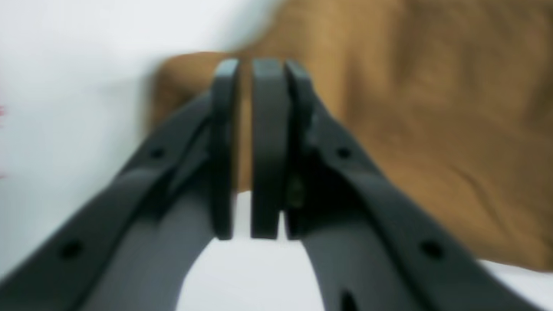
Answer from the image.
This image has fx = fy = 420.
What's the range from the camera to point 132,119? 230mm
In the actual world, point 19,86 is how far from point 422,57? 232mm
What's the z-distance of point 489,168 from the camera? 209mm
From this vantage point, how far off is point 435,248? 67mm
From point 435,248, how far is point 231,298? 161mm
So how far away from us is point 436,138 in this picture? 212mm
